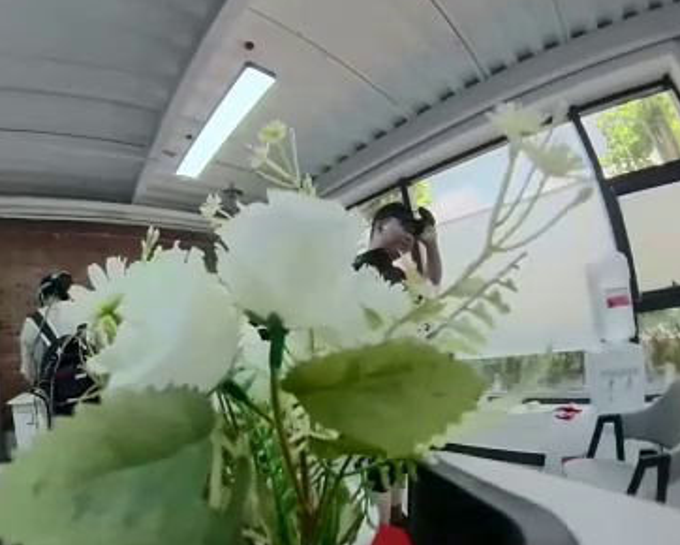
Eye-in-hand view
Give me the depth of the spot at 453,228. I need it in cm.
279.4
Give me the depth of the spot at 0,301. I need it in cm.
147.0
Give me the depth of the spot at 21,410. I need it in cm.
109.4
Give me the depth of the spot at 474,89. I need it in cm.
220.4
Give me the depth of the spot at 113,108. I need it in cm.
158.8
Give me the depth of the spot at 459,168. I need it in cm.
277.2
